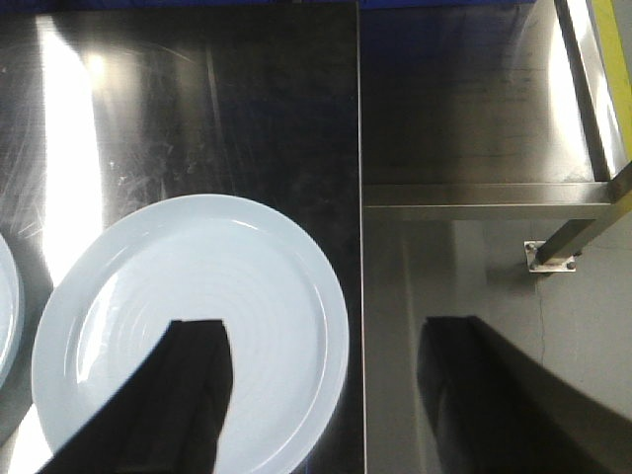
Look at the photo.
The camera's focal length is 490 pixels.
Taking depth into account, the spot at (37, 210) and the steel frame leg at (583, 227) are 32.4 in apart.
Measured from the camera, the spot at (37, 210) is 13.7 in away.
In this photo, of the spot at (135, 139) and the steel frame leg at (583, 227), the more distant one is the steel frame leg at (583, 227).
